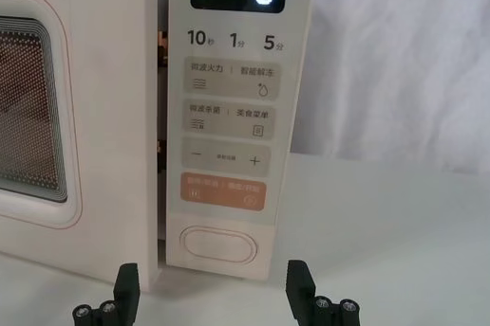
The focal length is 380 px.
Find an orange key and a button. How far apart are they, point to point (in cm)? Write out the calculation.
Orange key: pixel (223, 192), depth: about 26.2 cm
Button: pixel (219, 247), depth: about 28.2 cm
Difference across the image: about 4.4 cm
Depth difference = 28.2 - 26.2 = 2.0 cm
Distance = sqrt(difference across the image^2 + depth difference^2) = sqrt(4.4^2 + 2.0^2) = 4.8 cm
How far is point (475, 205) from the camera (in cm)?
43.6
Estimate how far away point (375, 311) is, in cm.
28.6
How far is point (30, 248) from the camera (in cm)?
30.6
